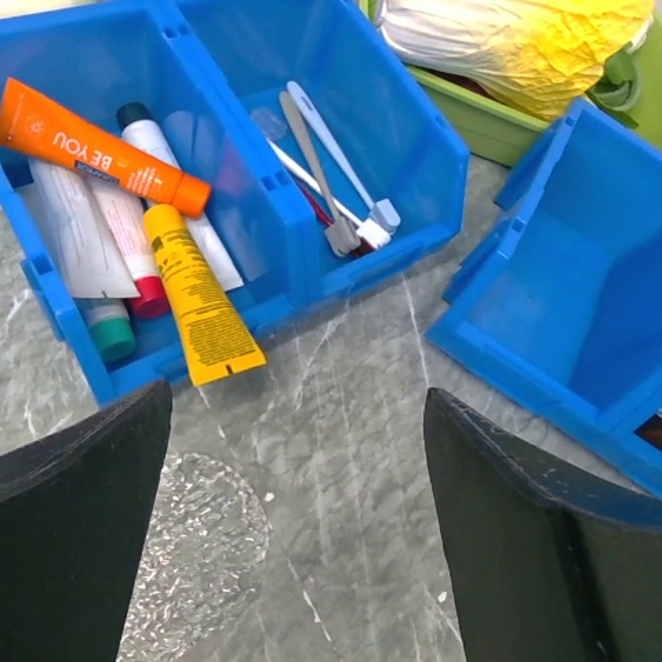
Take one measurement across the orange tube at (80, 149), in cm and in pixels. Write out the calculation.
True size ≈ 14.9 cm
Endpoints: (0, 109), (201, 209)
Size in pixels = √((201 - 0)² + (209 - 109)²) = 225 px
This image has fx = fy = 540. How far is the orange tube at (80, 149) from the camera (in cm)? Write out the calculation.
Depth = focal length · true size / size in pixels = 540 · 14.9 / 225 = 35.8 cm
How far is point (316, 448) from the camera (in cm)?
39.9
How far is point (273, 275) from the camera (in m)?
0.380
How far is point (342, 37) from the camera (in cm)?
44.5
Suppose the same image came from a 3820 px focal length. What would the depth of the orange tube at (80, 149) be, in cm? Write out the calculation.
Depth = focal length · true size / size in pixels = 3820 · 14.9 / 225 = 253.0 cm
